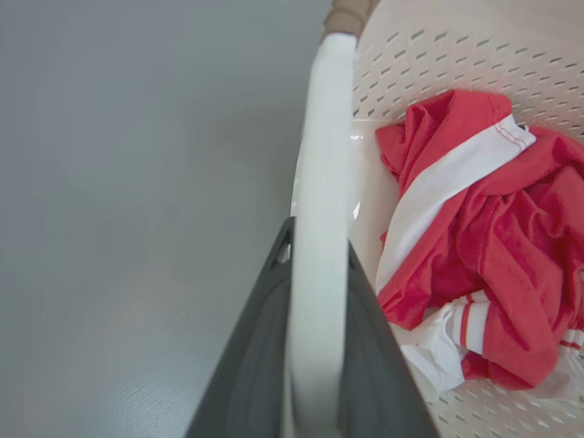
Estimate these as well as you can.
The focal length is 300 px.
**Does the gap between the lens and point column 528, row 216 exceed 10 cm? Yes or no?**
Yes.

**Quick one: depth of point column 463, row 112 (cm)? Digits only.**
17.7

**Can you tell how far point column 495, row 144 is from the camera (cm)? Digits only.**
17.6

